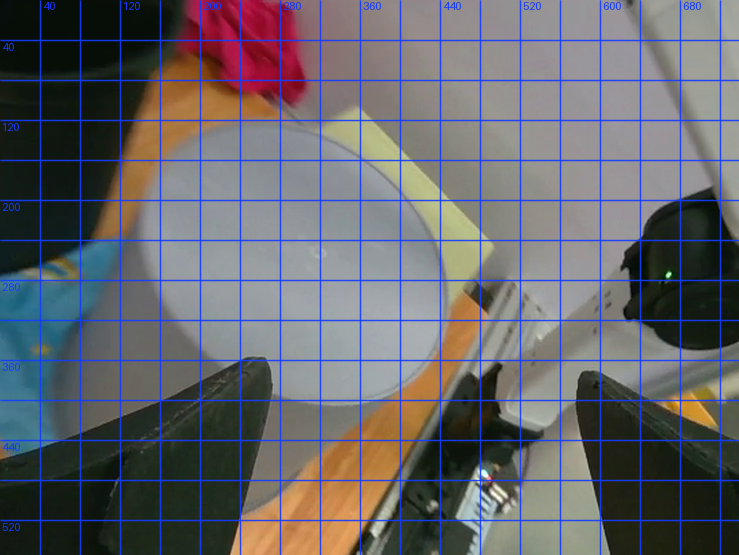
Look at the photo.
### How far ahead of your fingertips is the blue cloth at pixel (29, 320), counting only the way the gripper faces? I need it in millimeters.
191

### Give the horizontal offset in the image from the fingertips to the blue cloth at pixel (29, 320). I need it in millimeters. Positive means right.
-339

